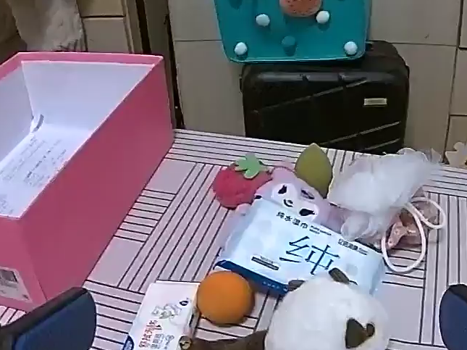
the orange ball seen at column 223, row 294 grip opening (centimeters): 4.3
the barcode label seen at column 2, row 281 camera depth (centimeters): 39.4
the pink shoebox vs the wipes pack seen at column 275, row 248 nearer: wipes pack
